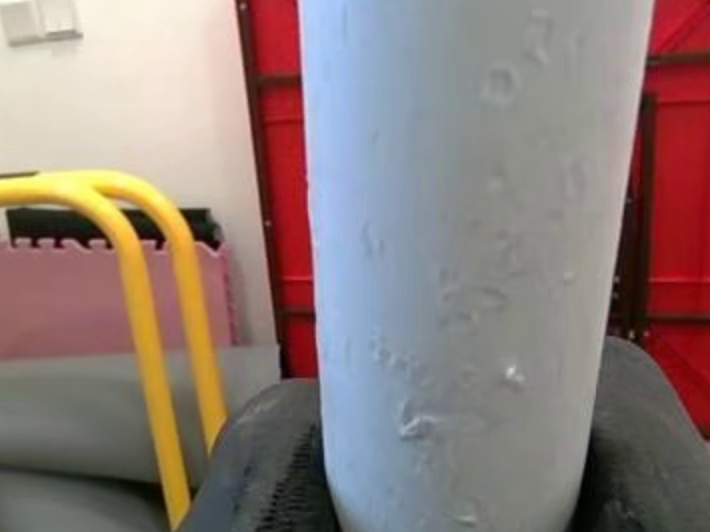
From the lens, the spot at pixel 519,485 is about 0.06 meters away.
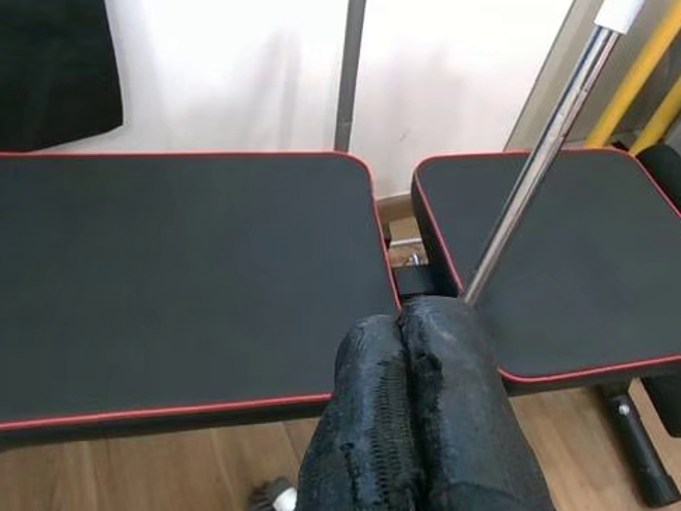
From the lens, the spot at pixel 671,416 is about 0.71 meters away.
